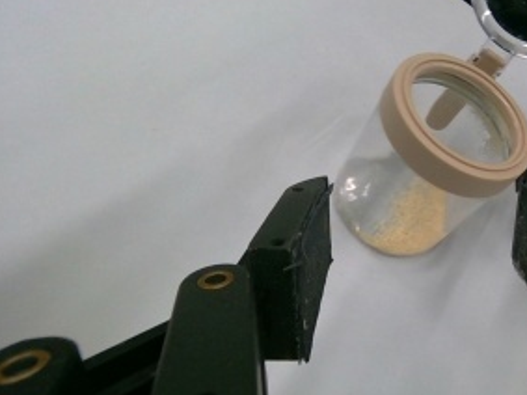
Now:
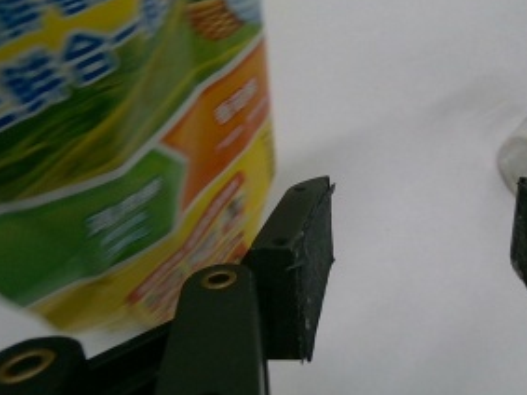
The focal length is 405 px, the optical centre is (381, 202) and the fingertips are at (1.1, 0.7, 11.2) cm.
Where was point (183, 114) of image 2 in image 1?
out of view
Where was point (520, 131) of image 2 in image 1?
[358, 153]
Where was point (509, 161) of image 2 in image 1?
[349, 192]
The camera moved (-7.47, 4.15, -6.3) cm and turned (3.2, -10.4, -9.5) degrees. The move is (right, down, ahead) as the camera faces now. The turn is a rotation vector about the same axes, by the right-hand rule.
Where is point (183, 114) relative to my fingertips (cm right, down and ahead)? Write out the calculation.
Match in image 1: out of view, so can't triangulate
Estimated depth: about 12.4 cm
Right of the camera = (x - centre x) * depth / focal length = (183 - 381) * 12.4 / 405 = -6.1 cm
Down from the camera = (y - centre y) * depth / focal length = (114 - 202) * 12.4 / 405 = -2.7 cm
Offset = (right, down, depth) - fingertips = (-6.1, -2.7, 12.4) - (1.1, 0.7, 11.2) = (-7.2, -3.4, 1.2) cm
Is that point where the fingertips would close? no
